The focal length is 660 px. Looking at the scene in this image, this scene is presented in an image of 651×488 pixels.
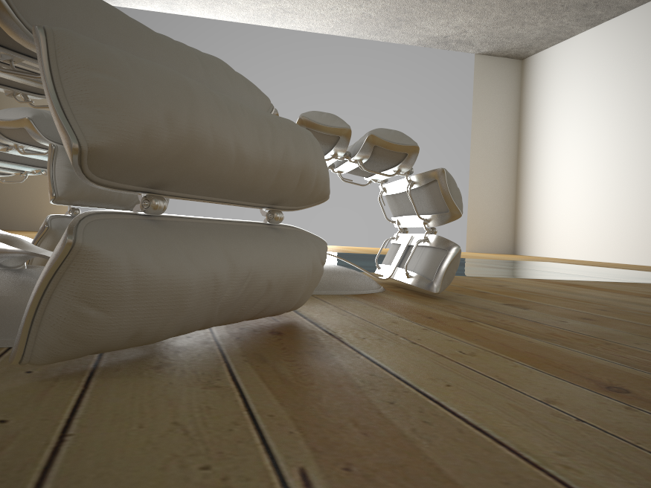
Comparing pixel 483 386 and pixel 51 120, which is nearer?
pixel 483 386

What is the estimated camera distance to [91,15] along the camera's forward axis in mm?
687

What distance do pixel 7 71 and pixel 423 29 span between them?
6.97m

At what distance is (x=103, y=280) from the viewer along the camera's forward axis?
0.56 meters

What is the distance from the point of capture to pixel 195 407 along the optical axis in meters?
0.51

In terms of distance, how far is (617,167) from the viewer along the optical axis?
20.8 feet

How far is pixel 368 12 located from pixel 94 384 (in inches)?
263

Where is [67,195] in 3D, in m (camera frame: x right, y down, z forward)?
(-0.57, -0.11, 1.45)

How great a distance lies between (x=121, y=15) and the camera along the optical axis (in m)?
0.75

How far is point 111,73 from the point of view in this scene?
0.57m

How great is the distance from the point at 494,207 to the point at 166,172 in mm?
7794

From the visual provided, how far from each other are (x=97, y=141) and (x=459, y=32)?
23.7 feet

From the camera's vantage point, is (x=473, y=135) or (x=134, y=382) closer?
(x=134, y=382)

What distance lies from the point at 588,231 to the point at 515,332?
6.23m

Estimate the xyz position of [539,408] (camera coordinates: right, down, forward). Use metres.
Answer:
(0.18, 0.14, 0.56)

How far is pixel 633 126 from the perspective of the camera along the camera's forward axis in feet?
20.1

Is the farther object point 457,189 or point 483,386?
point 457,189

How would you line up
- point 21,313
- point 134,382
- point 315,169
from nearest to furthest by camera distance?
point 134,382 → point 21,313 → point 315,169

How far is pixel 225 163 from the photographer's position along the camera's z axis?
725 millimetres

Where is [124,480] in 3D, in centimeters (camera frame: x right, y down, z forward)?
(-11, 12, 36)

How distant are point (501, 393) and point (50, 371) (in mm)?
406

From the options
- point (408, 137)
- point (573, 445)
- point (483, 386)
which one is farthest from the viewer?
point (408, 137)

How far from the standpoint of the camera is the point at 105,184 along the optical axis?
61 centimetres
